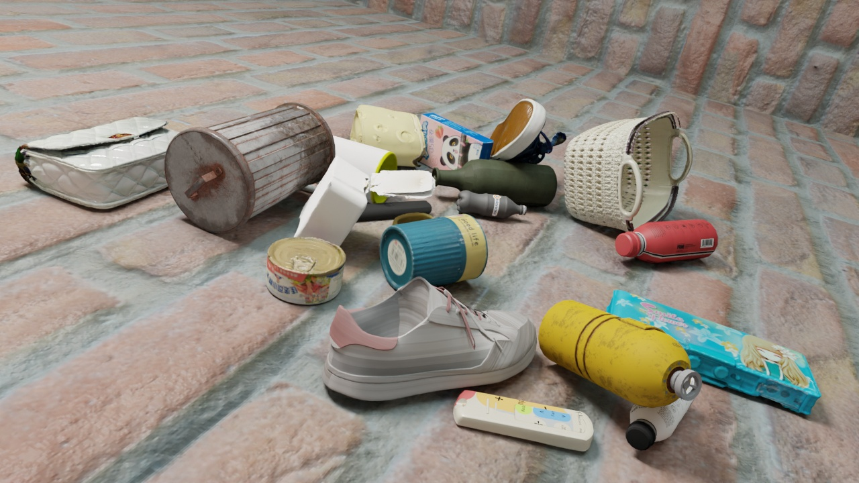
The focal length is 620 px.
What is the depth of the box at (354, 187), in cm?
76.8
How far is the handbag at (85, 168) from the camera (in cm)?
82.7
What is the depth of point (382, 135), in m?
1.050
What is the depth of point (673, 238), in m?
0.906
